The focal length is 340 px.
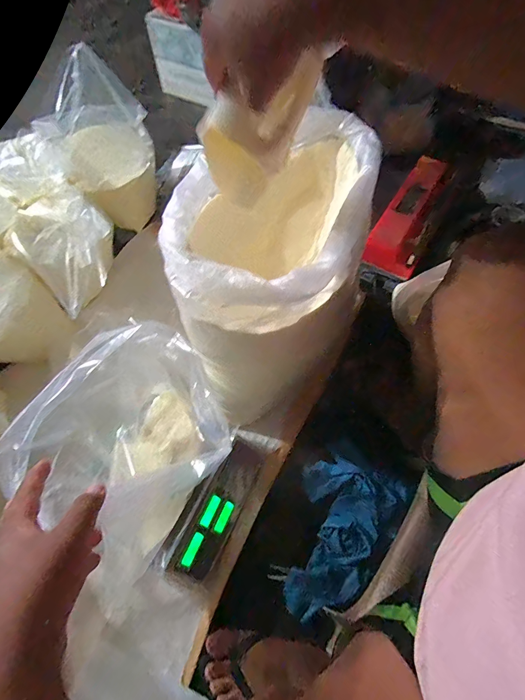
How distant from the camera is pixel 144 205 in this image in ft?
3.534

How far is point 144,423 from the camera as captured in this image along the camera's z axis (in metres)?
0.655

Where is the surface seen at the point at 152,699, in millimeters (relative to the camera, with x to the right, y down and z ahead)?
(-182, 578, 562)

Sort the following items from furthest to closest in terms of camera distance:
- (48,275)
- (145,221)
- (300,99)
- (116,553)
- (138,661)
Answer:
(145,221)
(48,275)
(138,661)
(116,553)
(300,99)

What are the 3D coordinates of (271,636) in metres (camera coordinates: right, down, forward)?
(0.015, 0.504, 0.598)

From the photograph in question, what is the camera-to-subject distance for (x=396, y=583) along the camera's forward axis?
48.3 centimetres

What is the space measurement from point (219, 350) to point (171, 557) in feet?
1.249

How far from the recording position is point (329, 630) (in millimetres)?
596

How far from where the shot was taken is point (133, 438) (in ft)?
2.070

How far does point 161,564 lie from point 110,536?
10.2cm

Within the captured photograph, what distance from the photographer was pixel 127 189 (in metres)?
1.030

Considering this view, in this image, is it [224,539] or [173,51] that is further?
[173,51]

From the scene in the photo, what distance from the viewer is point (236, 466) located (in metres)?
0.706

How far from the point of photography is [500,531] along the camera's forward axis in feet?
0.889

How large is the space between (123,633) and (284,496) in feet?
1.233

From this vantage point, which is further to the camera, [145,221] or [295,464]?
[145,221]

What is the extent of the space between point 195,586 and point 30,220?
0.907 m

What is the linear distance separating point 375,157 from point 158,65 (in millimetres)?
1329

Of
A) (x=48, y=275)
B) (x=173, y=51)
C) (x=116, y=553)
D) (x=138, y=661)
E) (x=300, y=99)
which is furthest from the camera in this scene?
(x=173, y=51)

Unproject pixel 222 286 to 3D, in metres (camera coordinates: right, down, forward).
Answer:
(-0.048, -0.077, 0.409)

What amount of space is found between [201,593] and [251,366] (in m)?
0.434

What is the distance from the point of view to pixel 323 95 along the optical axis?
0.821 meters

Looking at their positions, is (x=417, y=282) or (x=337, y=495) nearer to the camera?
(x=337, y=495)
